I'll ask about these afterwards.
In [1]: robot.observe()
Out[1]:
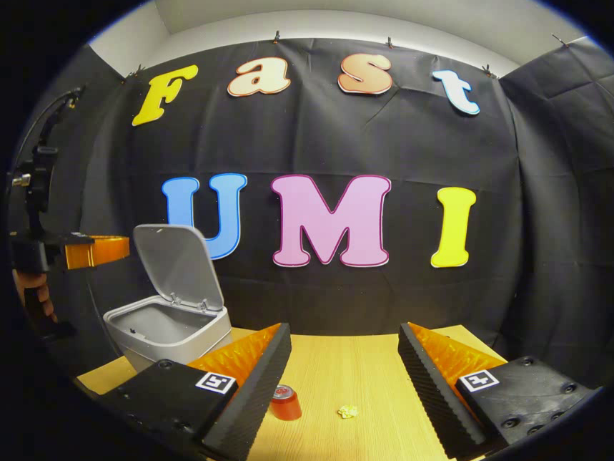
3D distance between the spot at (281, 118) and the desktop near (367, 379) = 915 mm
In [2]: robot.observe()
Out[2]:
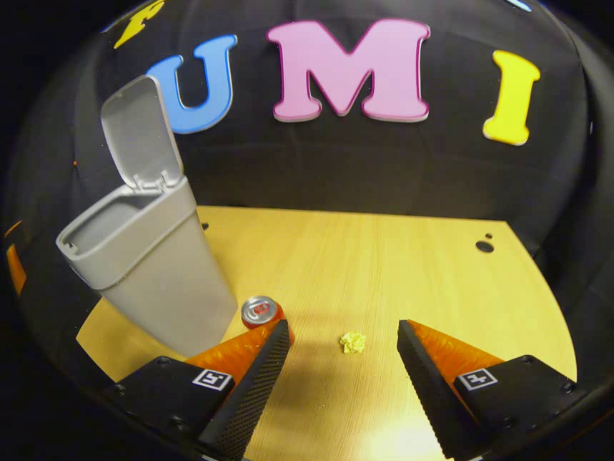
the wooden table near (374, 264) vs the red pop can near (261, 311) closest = the red pop can
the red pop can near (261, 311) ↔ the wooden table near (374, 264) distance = 305 mm
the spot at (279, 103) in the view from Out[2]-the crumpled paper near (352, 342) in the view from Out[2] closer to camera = the crumpled paper near (352, 342) in the view from Out[2]
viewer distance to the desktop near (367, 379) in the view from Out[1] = 484 mm
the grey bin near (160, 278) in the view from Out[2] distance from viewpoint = 238 mm
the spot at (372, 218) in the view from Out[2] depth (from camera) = 649 mm
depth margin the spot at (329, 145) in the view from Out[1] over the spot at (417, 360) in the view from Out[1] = 556 mm
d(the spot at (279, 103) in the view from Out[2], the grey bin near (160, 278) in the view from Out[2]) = 463 mm
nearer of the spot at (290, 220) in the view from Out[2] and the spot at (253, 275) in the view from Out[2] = the spot at (253, 275) in the view from Out[2]
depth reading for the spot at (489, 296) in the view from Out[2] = 348 mm
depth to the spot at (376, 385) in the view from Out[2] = 254 mm
